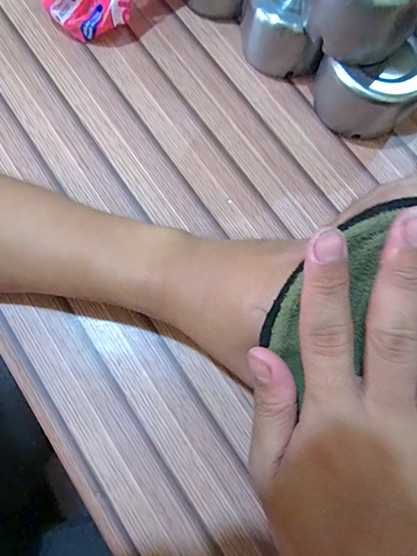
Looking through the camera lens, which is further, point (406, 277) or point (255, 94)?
point (255, 94)

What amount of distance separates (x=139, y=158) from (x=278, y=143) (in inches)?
4.59

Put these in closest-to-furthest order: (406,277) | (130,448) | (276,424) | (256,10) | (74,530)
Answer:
(406,277) < (276,424) < (130,448) < (256,10) < (74,530)

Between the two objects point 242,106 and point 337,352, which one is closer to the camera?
point 337,352

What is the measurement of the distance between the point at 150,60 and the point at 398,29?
198 millimetres

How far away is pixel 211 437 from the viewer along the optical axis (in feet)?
0.88

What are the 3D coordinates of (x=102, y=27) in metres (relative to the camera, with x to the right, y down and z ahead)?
(-0.090, -0.210, 0.333)

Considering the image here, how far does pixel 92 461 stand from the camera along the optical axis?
0.855ft

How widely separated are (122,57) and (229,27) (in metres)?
0.10

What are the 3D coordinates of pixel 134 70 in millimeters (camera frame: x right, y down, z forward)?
(-64, -178, 342)

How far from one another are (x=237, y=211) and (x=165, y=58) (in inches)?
6.25

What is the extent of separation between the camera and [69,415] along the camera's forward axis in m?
0.27

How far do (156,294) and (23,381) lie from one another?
133 mm

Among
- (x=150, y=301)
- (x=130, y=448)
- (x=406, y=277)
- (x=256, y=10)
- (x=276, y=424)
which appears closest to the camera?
(x=406, y=277)

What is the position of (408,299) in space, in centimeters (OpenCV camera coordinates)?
(7.3, 0.8, 14.6)

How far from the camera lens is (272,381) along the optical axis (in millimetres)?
176

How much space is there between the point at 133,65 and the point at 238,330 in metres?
0.27

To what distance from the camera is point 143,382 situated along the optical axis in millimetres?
275

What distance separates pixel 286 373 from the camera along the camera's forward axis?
177mm

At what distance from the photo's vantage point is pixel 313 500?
16.7cm

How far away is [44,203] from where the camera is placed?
9.49 inches

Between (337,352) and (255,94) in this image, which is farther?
(255,94)

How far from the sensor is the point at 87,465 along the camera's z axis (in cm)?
26.0
